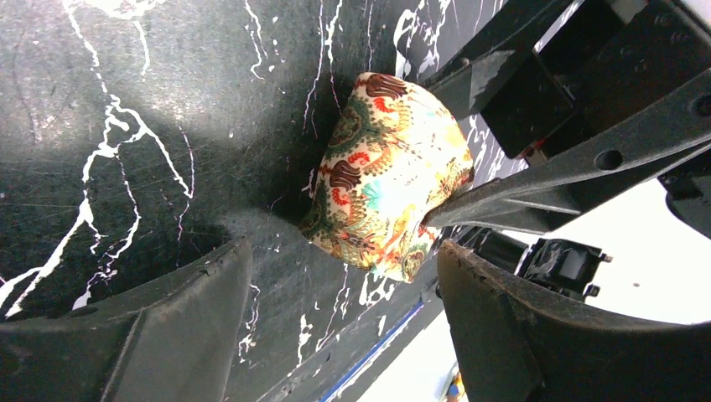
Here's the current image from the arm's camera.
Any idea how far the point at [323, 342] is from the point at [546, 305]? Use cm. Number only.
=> 20.0
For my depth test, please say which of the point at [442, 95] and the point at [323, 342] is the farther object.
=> point at [323, 342]
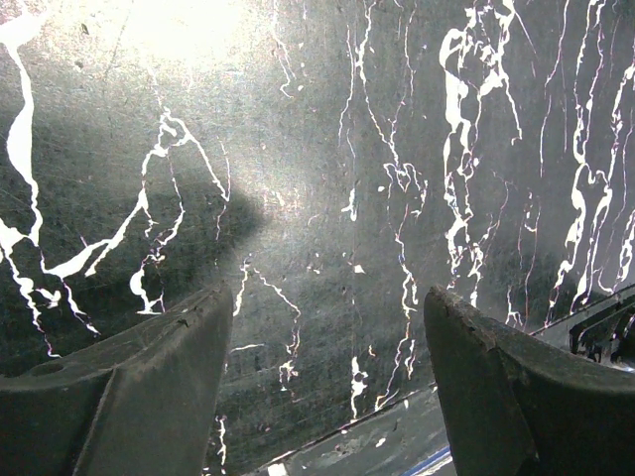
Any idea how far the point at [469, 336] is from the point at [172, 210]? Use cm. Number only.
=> 11.9
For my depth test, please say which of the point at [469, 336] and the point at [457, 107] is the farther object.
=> point at [457, 107]
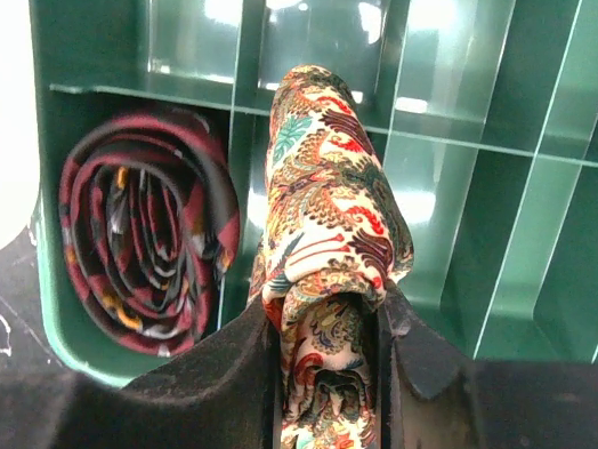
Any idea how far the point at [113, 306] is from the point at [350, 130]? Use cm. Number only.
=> 14.1
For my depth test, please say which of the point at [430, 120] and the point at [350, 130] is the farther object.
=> point at [430, 120]
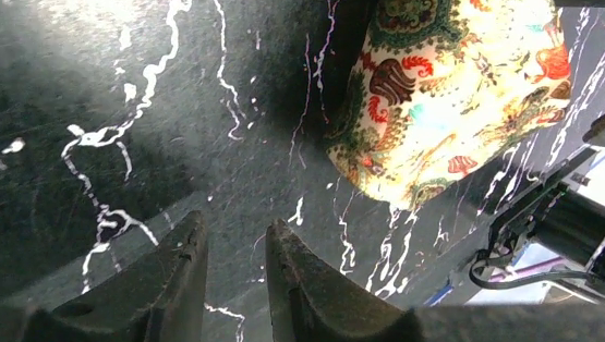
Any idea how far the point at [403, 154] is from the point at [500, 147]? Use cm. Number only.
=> 4.7
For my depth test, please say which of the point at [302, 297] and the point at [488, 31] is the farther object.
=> point at [488, 31]
